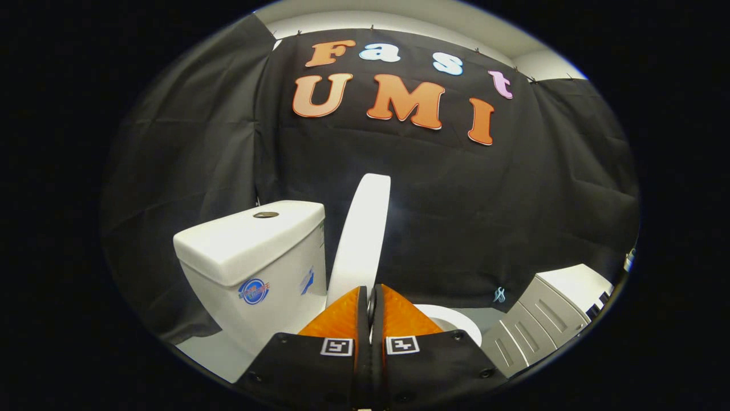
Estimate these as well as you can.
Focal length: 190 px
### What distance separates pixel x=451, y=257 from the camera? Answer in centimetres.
107.4

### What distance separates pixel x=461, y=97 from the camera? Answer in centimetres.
82.8

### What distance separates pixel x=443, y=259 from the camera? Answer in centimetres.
108.0

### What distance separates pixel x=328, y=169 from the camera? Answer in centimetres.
100.3

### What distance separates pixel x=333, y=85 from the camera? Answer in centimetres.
85.6

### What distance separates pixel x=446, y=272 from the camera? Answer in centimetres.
110.3

